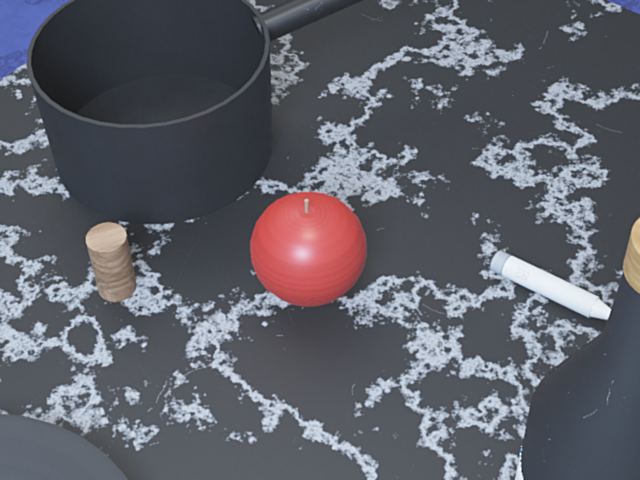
The point at 54,290 lies at a distance from the cylinder near 111,261 of about 6 cm.
Between the marker near 549,286 and the pot near 161,84, the one lying at greater depth is the pot.
For the point at 630,270 versus the cylinder near 111,261, closer to the camera is the point at 630,270.
Of the point at 115,393 and the point at 259,59, the one in front from the camera's view is the point at 115,393.
The estimated depth of the point at 7,447 from the camera is 69 cm.
The point at 315,296 is at a depth of 75 cm.
Straight-line distance, the pot near 161,84 to the point at 259,59: 10 cm.
The point at 315,296 and the marker near 549,286 are 16 cm apart.
